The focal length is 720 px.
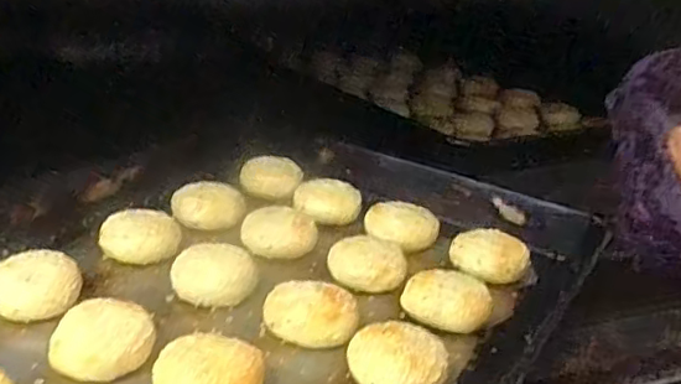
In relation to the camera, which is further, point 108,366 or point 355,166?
point 355,166

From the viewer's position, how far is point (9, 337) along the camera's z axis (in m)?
0.469

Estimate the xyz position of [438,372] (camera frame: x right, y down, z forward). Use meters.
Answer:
(0.060, 0.109, 0.435)

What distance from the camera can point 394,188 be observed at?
716mm

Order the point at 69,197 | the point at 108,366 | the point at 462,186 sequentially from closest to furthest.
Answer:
the point at 108,366
the point at 69,197
the point at 462,186

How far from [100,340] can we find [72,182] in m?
0.212

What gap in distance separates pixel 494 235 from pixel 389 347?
201 mm

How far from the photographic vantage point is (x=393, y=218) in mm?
640

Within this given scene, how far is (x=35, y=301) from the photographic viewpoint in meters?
0.479

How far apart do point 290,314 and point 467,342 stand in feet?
0.423

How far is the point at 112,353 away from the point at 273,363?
0.100m

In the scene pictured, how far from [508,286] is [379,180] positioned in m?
0.196

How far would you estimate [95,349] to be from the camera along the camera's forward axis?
1.405ft

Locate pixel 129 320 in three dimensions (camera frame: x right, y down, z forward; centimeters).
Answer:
(-13.2, 8.0, 44.8)

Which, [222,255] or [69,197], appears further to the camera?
[69,197]

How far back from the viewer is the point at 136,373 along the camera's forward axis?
17.18 inches

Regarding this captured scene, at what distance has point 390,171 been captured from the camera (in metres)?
0.721

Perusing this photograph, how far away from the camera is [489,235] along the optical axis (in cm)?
60.7

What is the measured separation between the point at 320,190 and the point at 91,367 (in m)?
0.307

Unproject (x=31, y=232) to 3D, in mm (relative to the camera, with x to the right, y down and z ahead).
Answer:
(-251, 33, 582)

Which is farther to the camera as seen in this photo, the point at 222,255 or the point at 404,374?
the point at 222,255

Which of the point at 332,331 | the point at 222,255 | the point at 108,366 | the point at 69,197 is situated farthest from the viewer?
the point at 69,197

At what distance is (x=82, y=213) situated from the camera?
0.616 m
